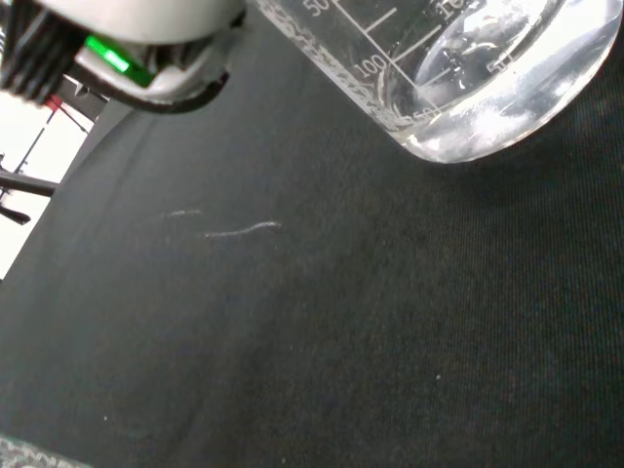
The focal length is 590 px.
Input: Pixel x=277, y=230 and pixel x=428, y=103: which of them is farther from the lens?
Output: pixel x=277, y=230
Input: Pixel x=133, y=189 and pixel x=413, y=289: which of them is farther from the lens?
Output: pixel x=133, y=189
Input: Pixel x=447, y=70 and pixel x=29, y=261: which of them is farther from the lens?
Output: pixel x=29, y=261
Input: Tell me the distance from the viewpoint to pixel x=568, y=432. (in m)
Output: 0.097 meters
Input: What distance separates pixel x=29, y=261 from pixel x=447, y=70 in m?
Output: 0.514 meters
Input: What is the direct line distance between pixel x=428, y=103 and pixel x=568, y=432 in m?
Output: 0.076 meters
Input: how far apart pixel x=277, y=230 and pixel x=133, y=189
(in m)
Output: 0.224 meters
